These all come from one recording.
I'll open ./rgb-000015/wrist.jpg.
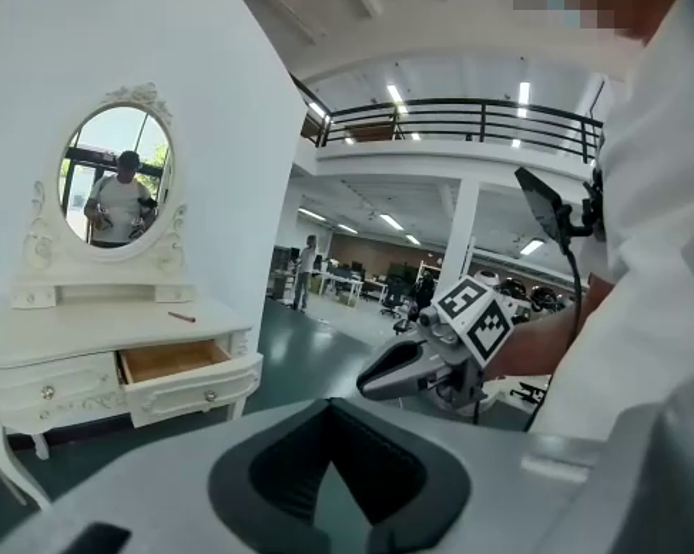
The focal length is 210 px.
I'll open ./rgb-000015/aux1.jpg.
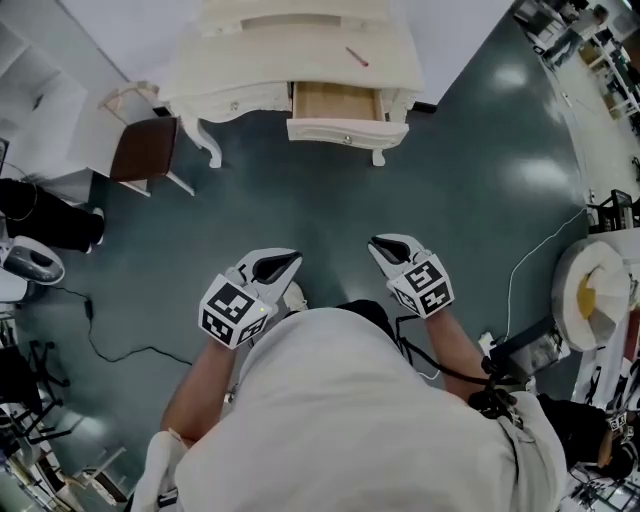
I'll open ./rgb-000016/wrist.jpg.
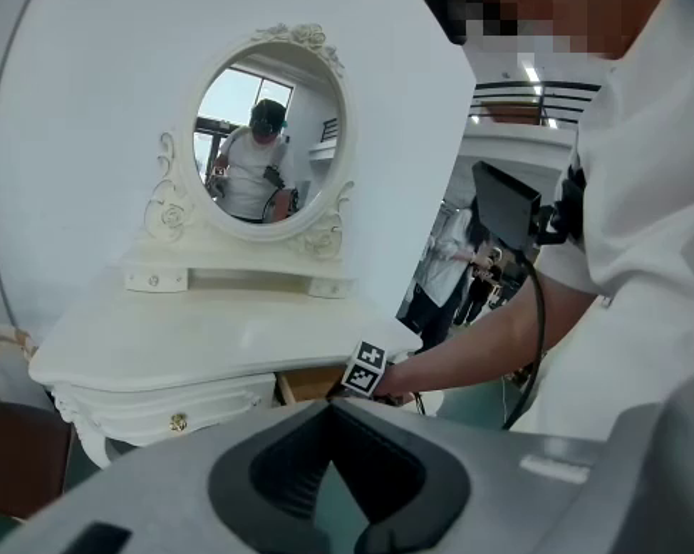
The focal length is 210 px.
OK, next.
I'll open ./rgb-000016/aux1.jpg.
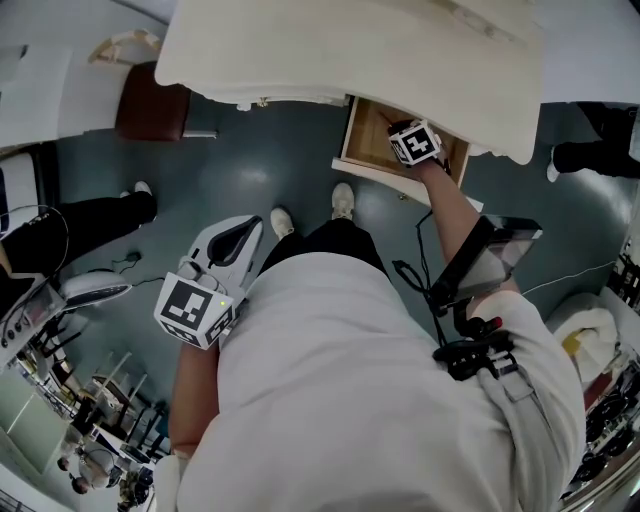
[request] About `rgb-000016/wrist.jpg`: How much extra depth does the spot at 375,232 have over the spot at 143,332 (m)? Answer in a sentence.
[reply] Relative to the spot at 143,332, the spot at 375,232 is further back by 0.61 metres.
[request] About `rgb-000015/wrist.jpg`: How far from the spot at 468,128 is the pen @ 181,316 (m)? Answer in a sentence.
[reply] distance from the pen @ 181,316 to the spot at 468,128 is roughly 3.64 metres
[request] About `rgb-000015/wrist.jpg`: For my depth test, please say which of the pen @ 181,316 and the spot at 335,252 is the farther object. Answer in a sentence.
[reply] When the pen @ 181,316 and the spot at 335,252 are compared by camera distance, the farther is the spot at 335,252.
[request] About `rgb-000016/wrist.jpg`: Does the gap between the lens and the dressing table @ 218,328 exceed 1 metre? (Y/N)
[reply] N
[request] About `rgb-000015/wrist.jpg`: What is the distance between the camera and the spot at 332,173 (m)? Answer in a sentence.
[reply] The camera sees the spot at 332,173 at a depth of 3.36 metres.
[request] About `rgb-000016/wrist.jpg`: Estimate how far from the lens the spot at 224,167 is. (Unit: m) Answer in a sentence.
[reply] The distance between the lens and the spot at 224,167 is 0.56 metres.
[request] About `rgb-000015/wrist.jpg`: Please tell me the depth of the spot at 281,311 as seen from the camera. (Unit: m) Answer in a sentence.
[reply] The picture puts the spot at 281,311 at a depth of 3.66 metres.
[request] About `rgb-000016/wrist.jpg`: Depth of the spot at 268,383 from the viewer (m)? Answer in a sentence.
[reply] The z-distance from the camera to the spot at 268,383 is 0.39 metres.
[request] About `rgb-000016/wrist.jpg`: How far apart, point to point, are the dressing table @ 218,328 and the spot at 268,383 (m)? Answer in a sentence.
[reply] The Euclidean distance from the dressing table @ 218,328 to the spot at 268,383 measures 0.17 metres.
